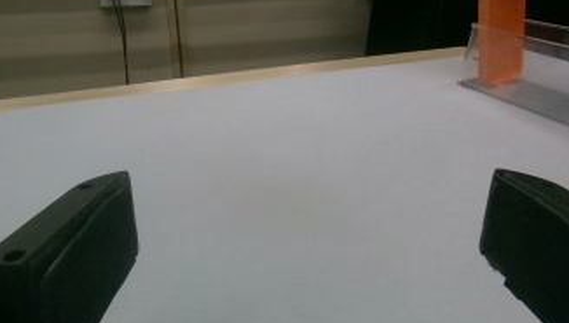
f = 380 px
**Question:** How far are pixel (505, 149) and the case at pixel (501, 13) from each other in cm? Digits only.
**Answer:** 21.7

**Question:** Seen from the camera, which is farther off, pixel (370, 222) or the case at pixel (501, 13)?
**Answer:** case at pixel (501, 13)

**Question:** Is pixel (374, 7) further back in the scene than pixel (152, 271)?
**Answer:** yep

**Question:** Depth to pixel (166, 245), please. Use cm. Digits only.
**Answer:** 21.9

